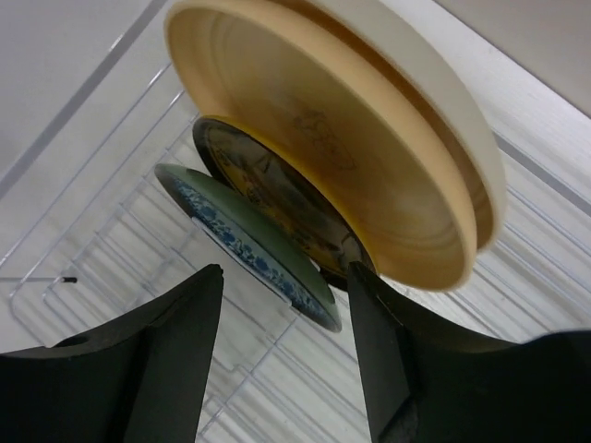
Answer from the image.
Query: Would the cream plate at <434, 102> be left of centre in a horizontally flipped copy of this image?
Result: yes
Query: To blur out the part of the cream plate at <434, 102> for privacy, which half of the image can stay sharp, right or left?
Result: left
